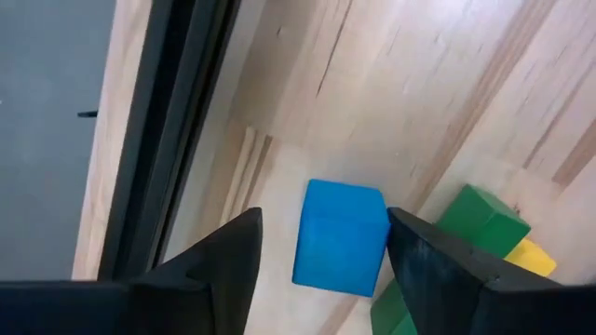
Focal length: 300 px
- Tell me whether the black frame rail near (x=178, y=122) is left or right of the end effector.
[1] left [2] right
- 1
- Which way and how far, on each of its three axes, should the hand travel to reach the green block near (x=480, y=219)?
[1] left: 0.052 metres, up: 0.004 metres, back: 0.005 metres [2] right: 0.052 metres, up: 0.004 metres, back: 0.005 metres
- 2
- How far am I from the blue block near (x=340, y=236), measured at the fingertips?
- 0.015 metres.
- Based on the wrist camera, what up or down move of the end effector aligns it with the black frame rail near (x=178, y=122)?
[1] down: 0.033 metres [2] up: 0.033 metres
- 2
- How far ahead of the fingertips is the black frame rail near (x=178, y=122), measured along the gripper's pointing direction?
[1] 0.019 metres [2] 0.032 metres
- 1
